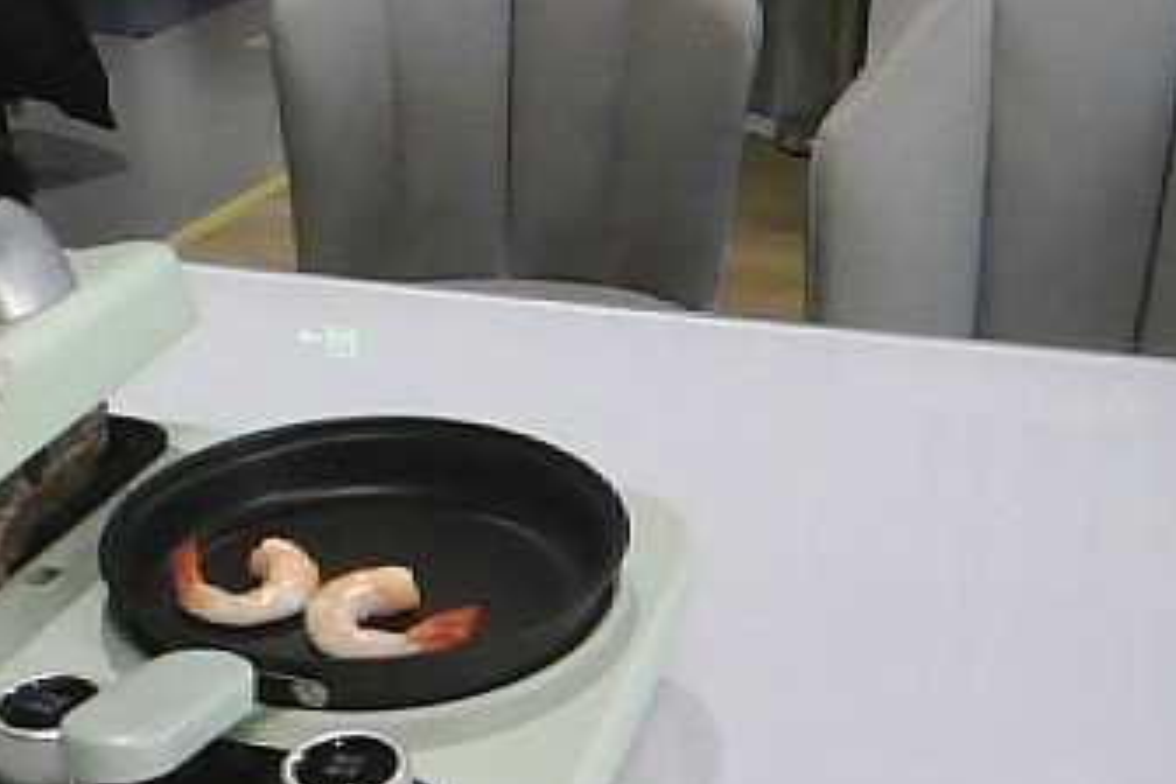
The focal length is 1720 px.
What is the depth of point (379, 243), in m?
1.82
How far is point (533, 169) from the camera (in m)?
1.84
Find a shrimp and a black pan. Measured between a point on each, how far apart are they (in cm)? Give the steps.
Shrimp: at (376, 589), depth ≈ 52.8 cm
Black pan: at (502, 519), depth ≈ 59.0 cm
Gap across the image ≈ 4.5 cm
Depth gap = 59.0 - 52.8 = 6.2 cm
Total distance = sqrt(gap across the image^2 + depth gap^2) = sqrt(4.5^2 + 6.2^2) = 7.7 cm
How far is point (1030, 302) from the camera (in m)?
1.30
